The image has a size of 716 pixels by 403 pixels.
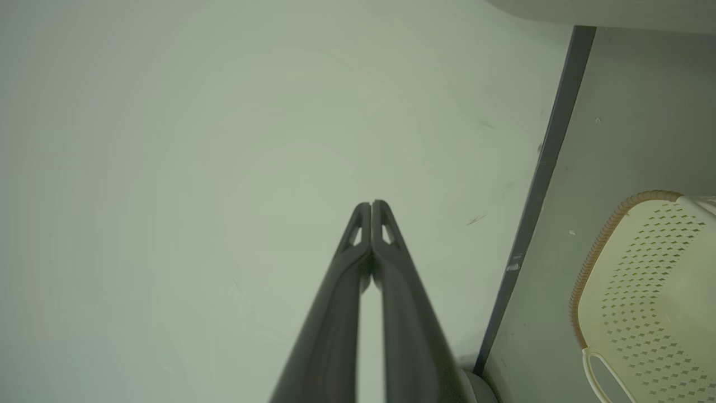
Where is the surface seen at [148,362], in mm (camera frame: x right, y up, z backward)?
(-705, -541, -899)

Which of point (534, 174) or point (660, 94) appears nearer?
point (660, 94)

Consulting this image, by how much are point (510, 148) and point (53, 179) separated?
906mm

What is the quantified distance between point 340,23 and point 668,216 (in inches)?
20.03

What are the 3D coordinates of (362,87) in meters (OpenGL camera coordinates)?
(0.007, 0.199, -0.485)

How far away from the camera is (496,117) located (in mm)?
544

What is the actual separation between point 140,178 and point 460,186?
0.662 meters

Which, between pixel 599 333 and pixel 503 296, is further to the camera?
pixel 503 296

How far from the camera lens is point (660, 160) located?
401mm

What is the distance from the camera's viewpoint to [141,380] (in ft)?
3.146

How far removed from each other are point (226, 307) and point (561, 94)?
3.100ft

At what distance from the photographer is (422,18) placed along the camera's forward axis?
17.06 inches

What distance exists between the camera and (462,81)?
497 mm

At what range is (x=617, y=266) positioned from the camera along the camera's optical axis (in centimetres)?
37.9

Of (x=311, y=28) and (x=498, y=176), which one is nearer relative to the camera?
(x=311, y=28)

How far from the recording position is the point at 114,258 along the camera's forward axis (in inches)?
24.49

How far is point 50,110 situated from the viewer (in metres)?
0.433

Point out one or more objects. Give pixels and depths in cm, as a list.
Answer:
- basket (649, 291): 40.3 cm
